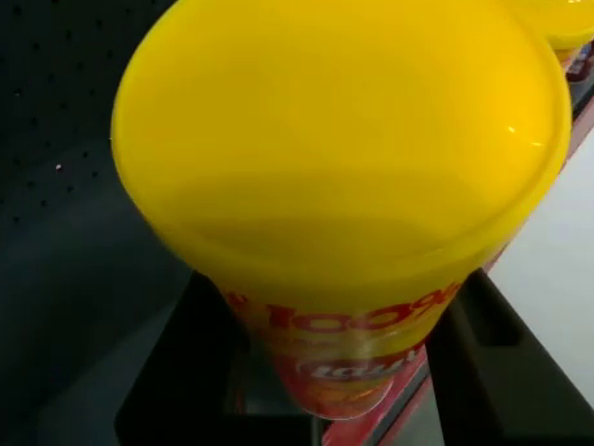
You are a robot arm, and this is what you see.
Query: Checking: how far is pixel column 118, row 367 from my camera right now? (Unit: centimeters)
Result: Roughly 29.0 cm.
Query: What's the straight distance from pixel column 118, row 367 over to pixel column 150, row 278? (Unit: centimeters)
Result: About 7.3 cm.
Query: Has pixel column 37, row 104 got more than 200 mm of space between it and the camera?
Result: Yes.
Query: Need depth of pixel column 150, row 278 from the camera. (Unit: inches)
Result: About 13.3 in.
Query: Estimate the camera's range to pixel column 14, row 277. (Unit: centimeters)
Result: Its depth is about 34.1 cm.
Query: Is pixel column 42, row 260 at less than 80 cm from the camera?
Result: Yes.
